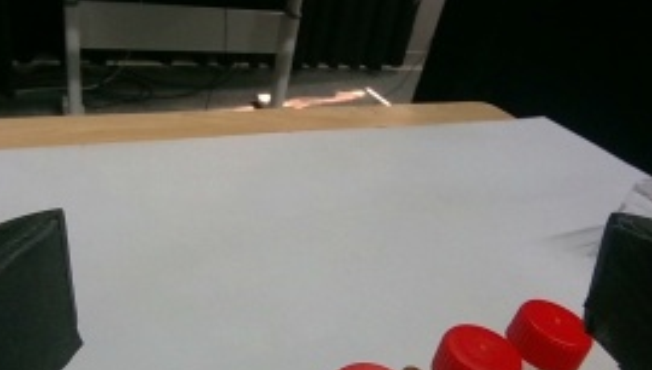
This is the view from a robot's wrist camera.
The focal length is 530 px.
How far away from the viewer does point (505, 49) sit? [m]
1.510 m

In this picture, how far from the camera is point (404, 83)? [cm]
273.8 cm

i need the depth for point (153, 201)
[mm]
382 mm

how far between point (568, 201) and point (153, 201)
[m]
0.399 m

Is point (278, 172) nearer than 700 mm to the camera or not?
yes

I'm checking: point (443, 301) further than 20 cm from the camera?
yes

